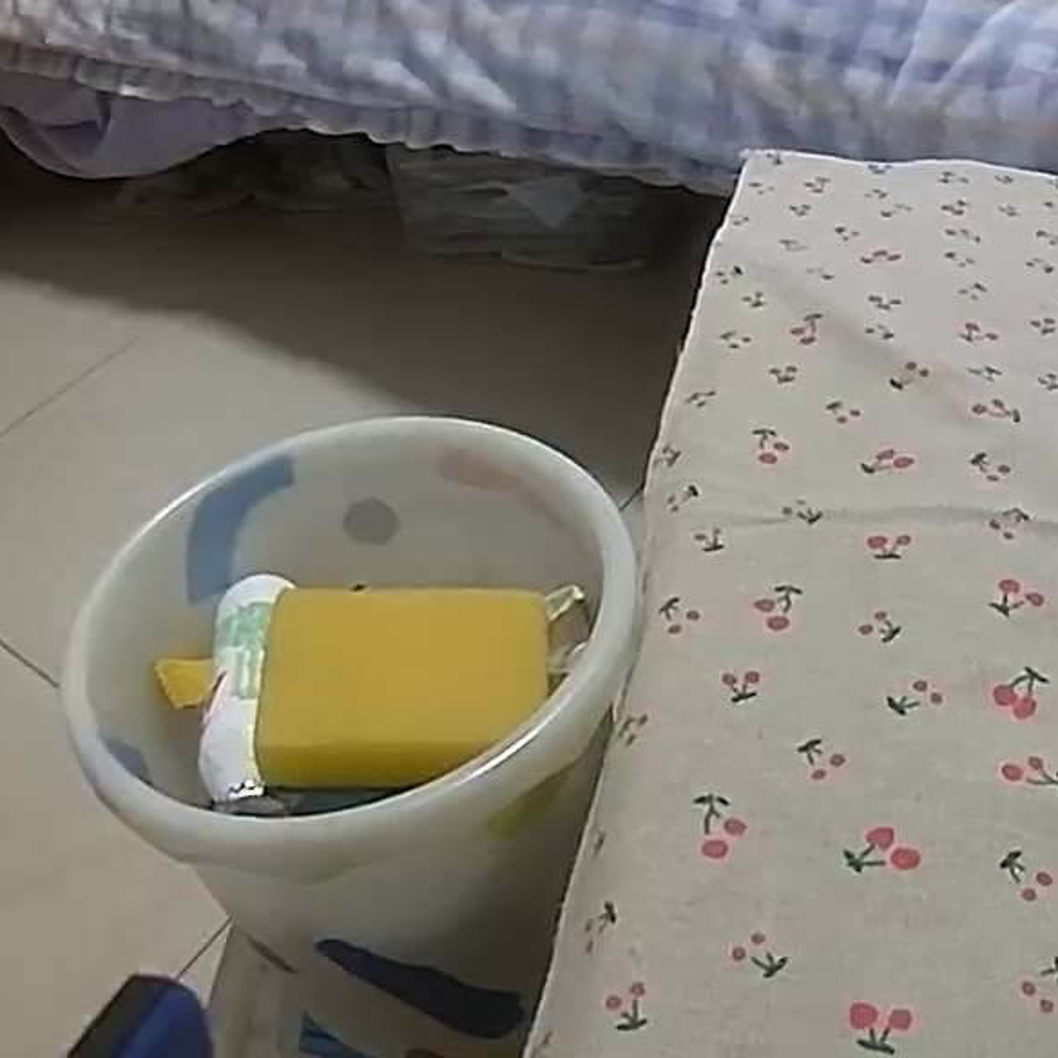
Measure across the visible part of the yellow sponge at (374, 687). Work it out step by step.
True size ≈ 8.4 cm
Endpoints: (263, 687), (546, 687)
Size in the image = 546 - 263 = 283 px
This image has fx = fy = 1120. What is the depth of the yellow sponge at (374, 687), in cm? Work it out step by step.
Depth = focal length · true size / size in the image = 1120 · 8.4 / 283 = 33.2 cm
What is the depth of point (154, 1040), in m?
0.09
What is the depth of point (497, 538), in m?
0.41
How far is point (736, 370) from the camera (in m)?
0.41
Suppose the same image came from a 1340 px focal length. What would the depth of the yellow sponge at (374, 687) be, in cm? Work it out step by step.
Depth = focal length · true size / size in the image = 1340 · 8.4 / 283 = 39.8 cm
